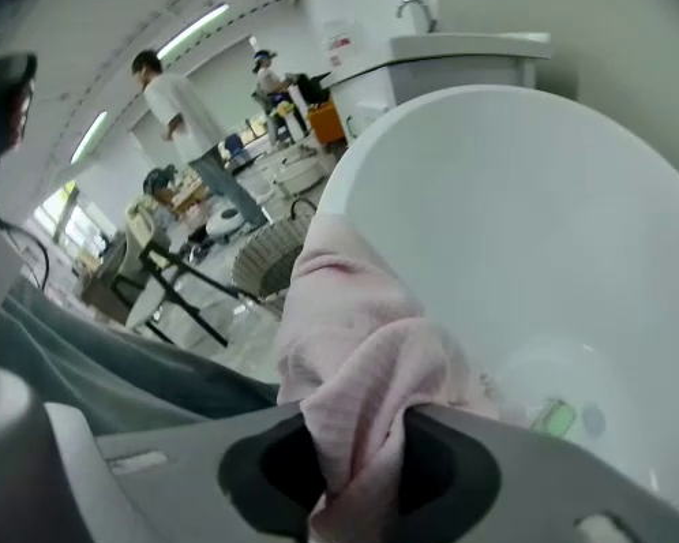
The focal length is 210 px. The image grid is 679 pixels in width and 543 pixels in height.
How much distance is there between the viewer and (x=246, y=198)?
172.7cm

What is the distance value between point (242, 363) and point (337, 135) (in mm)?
2812

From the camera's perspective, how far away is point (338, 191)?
0.704 feet

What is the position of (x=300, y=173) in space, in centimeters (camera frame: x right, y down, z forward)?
(-36.9, -91.6, 187.0)

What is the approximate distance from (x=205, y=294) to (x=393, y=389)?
1.916 metres

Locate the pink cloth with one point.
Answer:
[361,362]

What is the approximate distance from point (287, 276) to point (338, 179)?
0.685 metres

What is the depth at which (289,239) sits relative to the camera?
857 millimetres

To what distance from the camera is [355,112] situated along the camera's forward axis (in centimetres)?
79.5

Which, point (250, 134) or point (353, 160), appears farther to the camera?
point (250, 134)

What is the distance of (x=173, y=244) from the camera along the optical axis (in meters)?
3.227

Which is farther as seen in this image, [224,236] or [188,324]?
[224,236]

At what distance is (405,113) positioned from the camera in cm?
25.0

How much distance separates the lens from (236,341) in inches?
43.36

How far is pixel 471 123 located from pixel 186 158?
1.815 m

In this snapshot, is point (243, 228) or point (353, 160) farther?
point (243, 228)

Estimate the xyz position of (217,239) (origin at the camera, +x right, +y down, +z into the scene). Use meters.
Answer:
(-1.275, -0.352, 2.026)

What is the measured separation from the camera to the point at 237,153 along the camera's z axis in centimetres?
462.4
